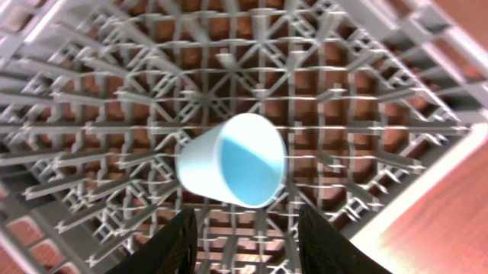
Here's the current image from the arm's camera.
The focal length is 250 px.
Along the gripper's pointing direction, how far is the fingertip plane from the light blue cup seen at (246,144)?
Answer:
around 0.139 m
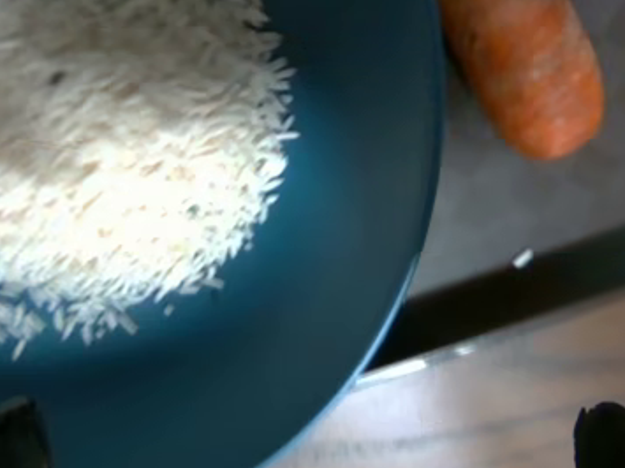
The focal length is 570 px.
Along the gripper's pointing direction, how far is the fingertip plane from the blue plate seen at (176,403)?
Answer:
around 0.051 m
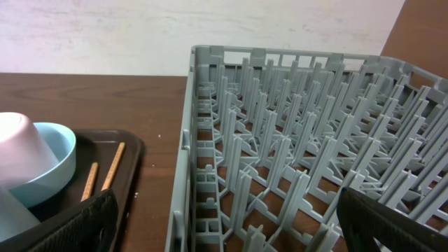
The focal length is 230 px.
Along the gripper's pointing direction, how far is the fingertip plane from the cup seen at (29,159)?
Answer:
around 0.129 m
